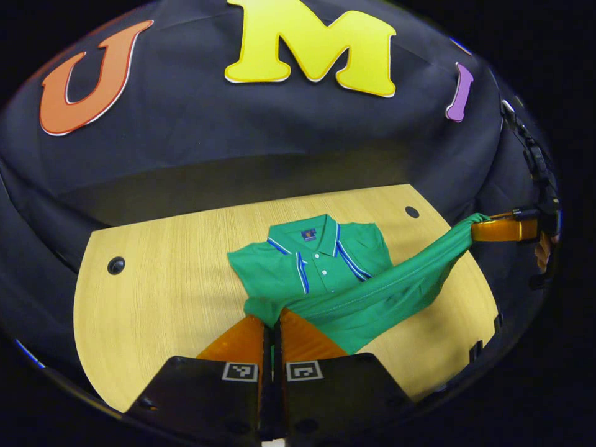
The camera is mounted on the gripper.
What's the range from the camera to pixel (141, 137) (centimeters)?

Approximately 23.6 centimeters.

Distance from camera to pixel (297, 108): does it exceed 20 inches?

No.

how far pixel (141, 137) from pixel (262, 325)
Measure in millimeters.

Approximately 375 millimeters.

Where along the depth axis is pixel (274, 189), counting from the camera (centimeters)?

Approximately 47.2 centimeters.

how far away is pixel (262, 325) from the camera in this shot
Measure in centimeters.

Approximately 11.3 centimeters.

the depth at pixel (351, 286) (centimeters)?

Approximately 36.4 centimeters.

